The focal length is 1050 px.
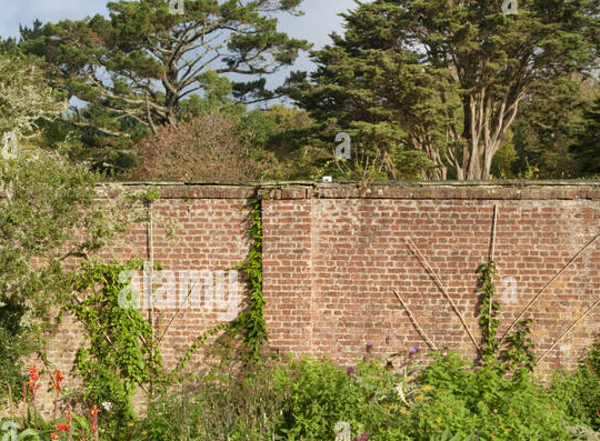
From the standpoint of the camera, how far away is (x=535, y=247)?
12.5 meters

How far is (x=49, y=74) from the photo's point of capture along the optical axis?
3476 cm

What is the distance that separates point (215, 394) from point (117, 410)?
125cm

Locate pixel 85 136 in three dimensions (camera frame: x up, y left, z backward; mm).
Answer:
(2694, 6833, -33348)

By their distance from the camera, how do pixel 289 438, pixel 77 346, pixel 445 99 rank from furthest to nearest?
pixel 445 99, pixel 77 346, pixel 289 438

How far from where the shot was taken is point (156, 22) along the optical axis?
3415cm

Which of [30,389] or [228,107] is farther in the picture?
[228,107]

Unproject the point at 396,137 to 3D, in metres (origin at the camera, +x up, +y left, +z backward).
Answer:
(2.31, -2.67, -30.73)

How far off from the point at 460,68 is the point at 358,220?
22.0 metres

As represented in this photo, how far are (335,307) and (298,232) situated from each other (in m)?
0.96

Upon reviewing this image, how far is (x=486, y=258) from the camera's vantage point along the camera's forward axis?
12.5m

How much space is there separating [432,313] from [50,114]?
204 inches

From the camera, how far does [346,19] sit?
34.0 m

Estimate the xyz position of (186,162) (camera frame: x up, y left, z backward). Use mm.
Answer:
(1342, 2664, -24649)

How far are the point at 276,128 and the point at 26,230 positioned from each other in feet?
85.3

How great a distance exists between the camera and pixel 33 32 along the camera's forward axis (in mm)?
44784

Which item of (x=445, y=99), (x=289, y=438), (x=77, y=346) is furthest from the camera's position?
(x=445, y=99)

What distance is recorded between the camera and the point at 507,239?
12.5m

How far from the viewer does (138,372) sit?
12.0 meters

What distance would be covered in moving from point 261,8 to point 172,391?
86.6 ft

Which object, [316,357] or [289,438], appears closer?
[289,438]

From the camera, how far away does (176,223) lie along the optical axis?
12.3 metres

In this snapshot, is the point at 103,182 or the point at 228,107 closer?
the point at 103,182
